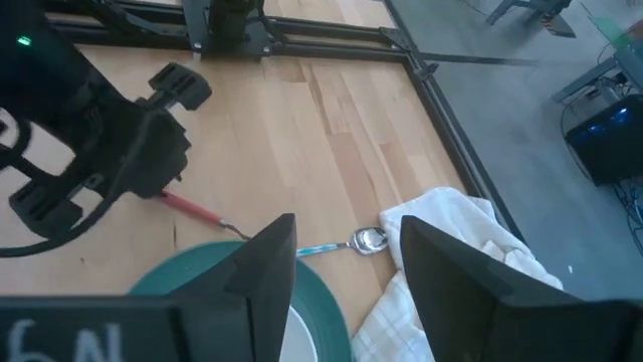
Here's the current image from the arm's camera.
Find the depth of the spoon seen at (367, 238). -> roughly 442 millimeters
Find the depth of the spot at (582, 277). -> roughly 1880 millimeters
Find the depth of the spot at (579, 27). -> roughly 3695 millimeters
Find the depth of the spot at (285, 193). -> roughly 445 millimeters
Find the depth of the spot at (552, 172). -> roughly 2268 millimeters
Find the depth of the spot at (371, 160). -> roughly 531 millimeters
